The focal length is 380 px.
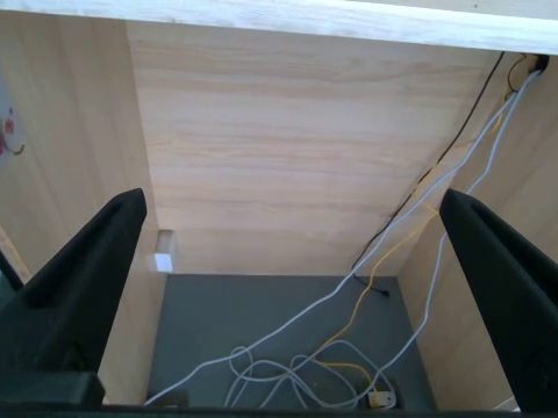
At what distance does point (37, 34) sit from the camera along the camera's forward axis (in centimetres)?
36.6

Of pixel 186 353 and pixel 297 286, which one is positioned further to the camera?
pixel 297 286

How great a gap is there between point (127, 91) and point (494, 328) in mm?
710

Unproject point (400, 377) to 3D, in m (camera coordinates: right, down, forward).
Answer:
(0.330, 0.461, 1.076)

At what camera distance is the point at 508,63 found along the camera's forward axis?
0.782 metres

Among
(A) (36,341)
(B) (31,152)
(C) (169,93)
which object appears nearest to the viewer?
(A) (36,341)

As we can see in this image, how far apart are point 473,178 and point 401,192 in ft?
0.547

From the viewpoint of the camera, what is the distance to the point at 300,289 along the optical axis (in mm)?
1197

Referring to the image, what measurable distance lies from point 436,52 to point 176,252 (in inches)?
30.04

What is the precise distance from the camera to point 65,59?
43.1cm

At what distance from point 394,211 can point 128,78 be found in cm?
72.1

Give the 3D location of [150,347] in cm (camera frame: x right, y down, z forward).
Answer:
(-32.2, 35.2, 98.4)

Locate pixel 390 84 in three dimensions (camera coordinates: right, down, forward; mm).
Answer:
(221, -246, 799)

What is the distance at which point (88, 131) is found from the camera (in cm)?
50.4

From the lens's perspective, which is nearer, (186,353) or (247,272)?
(186,353)

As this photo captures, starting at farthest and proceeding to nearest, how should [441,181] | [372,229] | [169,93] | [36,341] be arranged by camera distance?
[372,229]
[441,181]
[169,93]
[36,341]

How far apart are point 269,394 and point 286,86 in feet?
2.457

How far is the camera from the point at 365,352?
109.9cm

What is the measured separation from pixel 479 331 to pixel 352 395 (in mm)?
356

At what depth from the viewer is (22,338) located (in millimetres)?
75

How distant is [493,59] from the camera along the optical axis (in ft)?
2.580

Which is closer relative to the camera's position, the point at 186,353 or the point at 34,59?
the point at 34,59

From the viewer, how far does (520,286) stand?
95 millimetres
